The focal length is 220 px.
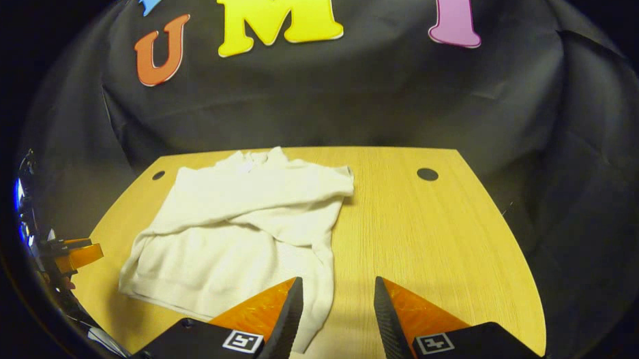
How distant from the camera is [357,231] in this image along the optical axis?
13.97 inches

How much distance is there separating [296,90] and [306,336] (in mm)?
606

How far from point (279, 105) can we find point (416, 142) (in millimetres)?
417

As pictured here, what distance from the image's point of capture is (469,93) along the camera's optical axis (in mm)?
459

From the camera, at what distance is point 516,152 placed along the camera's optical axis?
50.7 cm

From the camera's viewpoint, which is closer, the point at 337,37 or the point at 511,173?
the point at 337,37

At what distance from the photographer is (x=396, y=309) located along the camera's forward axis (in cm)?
9.0

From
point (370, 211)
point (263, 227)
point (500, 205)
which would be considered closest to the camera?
point (263, 227)

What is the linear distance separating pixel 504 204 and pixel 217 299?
0.98 metres

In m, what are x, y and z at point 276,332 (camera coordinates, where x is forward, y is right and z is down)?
(0.074, -0.022, 0.077)

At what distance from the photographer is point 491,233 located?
291 millimetres

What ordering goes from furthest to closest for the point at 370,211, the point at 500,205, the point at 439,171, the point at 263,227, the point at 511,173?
the point at 500,205
the point at 511,173
the point at 439,171
the point at 370,211
the point at 263,227

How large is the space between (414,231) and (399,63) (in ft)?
1.50

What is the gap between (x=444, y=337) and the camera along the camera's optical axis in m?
0.05

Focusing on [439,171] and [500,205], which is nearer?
[439,171]

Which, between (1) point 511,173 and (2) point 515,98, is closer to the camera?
(2) point 515,98

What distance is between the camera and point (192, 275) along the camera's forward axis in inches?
11.01

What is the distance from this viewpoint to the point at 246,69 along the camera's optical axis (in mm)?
528

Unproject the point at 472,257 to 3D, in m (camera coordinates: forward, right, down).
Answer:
(0.262, 0.238, 0.138)

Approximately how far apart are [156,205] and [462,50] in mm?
933

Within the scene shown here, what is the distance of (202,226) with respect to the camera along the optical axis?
14.66 inches

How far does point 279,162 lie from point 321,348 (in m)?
0.49

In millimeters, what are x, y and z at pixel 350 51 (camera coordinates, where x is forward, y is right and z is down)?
(458, 68, -366)
